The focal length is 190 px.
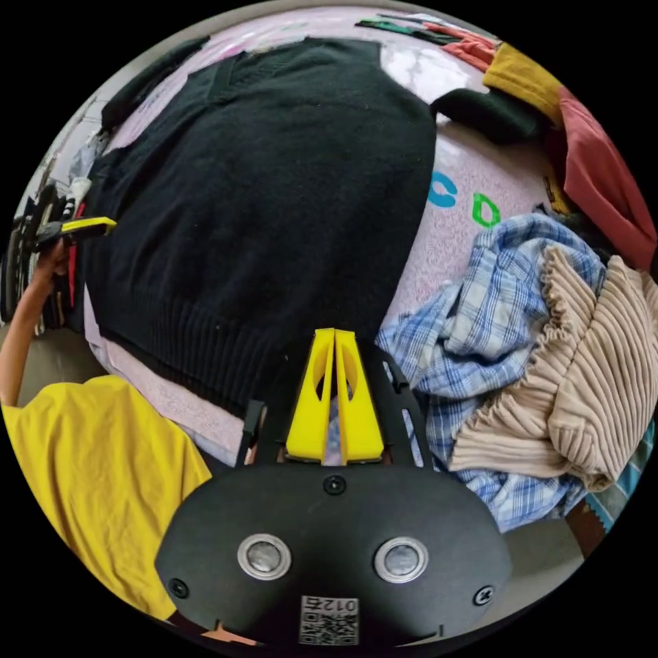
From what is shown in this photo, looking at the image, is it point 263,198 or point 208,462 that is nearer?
point 263,198

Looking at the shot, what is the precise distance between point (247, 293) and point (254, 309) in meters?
0.014

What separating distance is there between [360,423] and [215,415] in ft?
0.632

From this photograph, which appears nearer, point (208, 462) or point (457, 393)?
point (457, 393)

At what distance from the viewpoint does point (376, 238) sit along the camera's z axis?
128 millimetres

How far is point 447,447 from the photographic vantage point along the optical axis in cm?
11.7

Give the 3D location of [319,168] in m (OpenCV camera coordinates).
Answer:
(-0.006, -0.131, 0.116)

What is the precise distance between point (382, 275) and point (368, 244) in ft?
0.082

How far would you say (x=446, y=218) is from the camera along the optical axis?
123 mm

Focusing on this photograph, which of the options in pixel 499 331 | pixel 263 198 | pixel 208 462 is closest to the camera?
pixel 499 331

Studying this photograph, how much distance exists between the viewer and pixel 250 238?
0.441 ft

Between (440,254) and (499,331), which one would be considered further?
(440,254)

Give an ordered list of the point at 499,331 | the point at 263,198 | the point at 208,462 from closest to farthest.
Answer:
1. the point at 499,331
2. the point at 263,198
3. the point at 208,462

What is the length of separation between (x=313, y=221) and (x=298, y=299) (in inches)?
2.38

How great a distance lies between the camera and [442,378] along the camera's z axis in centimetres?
10.5

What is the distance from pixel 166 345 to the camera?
15.7cm

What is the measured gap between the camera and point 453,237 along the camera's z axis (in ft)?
0.411

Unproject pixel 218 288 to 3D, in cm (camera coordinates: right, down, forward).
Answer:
(-9.2, -4.0, 14.4)

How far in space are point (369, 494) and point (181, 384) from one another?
8.55 inches

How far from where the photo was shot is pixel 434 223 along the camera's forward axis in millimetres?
125

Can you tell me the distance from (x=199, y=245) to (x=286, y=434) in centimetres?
17.1

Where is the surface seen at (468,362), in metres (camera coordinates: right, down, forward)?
(0.089, 0.017, 0.102)

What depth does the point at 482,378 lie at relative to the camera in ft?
0.305
